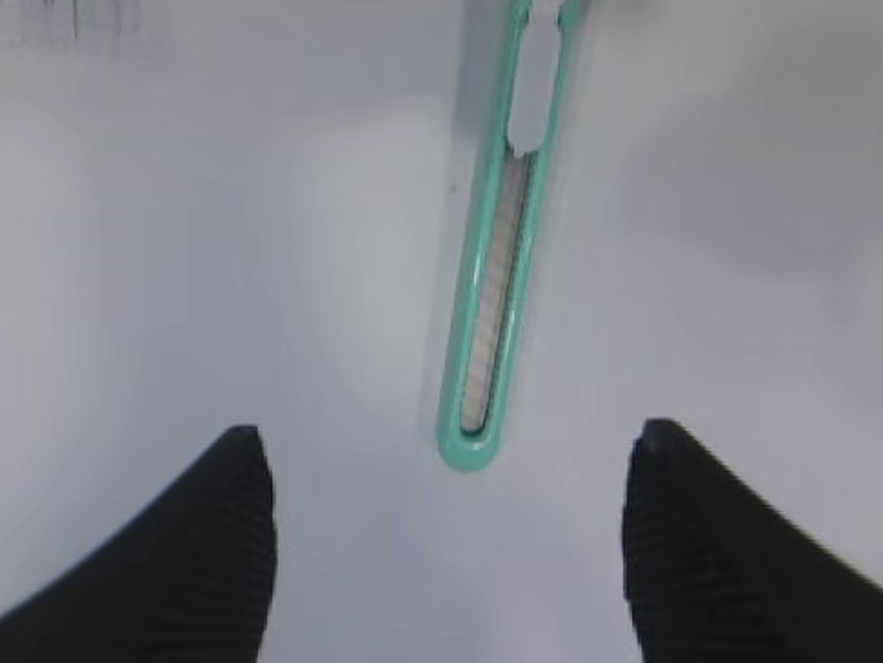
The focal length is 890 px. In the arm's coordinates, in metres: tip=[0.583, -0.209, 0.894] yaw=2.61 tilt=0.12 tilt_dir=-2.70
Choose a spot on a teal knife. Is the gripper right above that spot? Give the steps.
Teal knife: pixel (496, 242)
Where the gripper would land: (409, 236)
Gap right in the picture ≈ 0.022 m
Gap up in the picture ≈ -0.001 m
Picture right, in the arm's axes = (cos(yaw), sin(yaw)) = (cos(2.61), sin(2.61)) = (-0.862, 0.507)
Picture up, in the arm's axes = (-sin(yaw), cos(yaw)) = (-0.507, -0.862)
Move = gap right · picture right + gap up · picture up = 0.022 · (-0.862, 0.507) + (-0.001) · (-0.507, -0.862) = (-0.018, 0.012) m
Target = tip + move = (0.583, -0.209) + (-0.018, 0.012) = (0.565, -0.197) m
Length of the move = √((-0.018)² + 0.012²) = 0.022 m
Lined up (within 0.02 m)? 0.022 ≥ 0.02, so no
